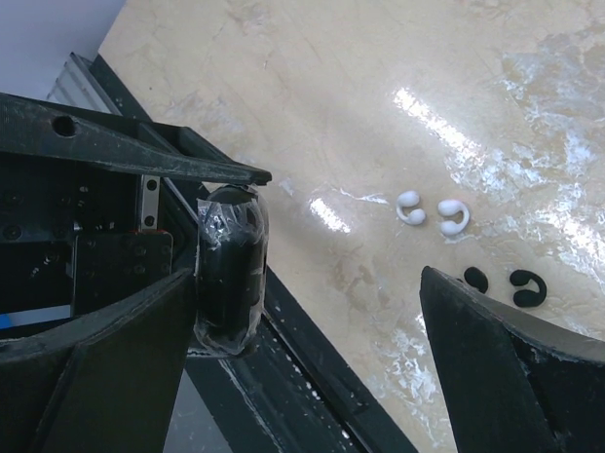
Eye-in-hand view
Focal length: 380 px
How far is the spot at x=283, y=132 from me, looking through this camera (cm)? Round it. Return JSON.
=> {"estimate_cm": 39}
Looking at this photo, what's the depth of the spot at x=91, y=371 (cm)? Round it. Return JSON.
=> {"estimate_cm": 8}
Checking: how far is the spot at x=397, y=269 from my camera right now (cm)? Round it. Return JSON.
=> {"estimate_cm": 31}
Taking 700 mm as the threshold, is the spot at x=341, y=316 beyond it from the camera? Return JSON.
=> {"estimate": false}
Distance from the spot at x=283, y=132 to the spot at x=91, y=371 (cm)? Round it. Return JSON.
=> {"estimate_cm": 33}
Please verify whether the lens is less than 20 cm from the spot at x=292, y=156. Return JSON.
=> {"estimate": false}
